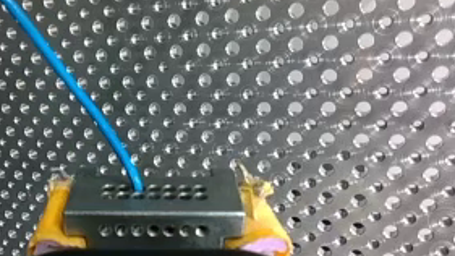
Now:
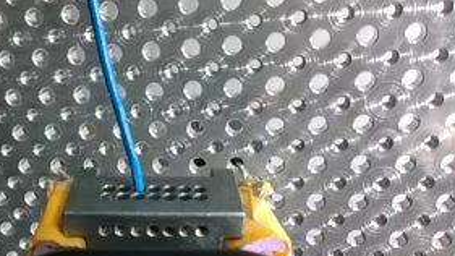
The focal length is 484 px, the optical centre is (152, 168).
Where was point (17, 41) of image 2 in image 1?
[169, 149]
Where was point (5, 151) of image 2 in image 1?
hidden
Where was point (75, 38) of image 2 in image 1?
[210, 152]
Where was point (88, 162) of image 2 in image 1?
hidden
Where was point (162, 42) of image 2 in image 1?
[274, 161]
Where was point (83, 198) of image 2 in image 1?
on the gripper
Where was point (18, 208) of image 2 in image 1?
out of view
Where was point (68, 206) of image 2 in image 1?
on the gripper
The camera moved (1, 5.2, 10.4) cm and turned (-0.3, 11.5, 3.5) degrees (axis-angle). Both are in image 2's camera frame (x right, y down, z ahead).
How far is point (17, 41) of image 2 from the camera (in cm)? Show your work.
Match in image 1: (169, 149)
Lens distortion: small
Without the rotation = (169, 149) rotated by (0.3, -11.5, -3.5) degrees = (70, 148)
Disparity in y = 148 − 41 = 107 px
Pixels from centre = 148 − 168 = -20 px
Depth = (focal length × move down − pixels from centre × move ahead) / disparity = (484 × 5.2 − (-20) × 10.4) / 107 = (2516.8 − (-208)) / 107 = 2724.8 / 107 = 25.5 cm
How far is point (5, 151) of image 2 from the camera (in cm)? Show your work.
Match in image 1: hidden, so can't triangulate
Depth ≈ 27.9 cm
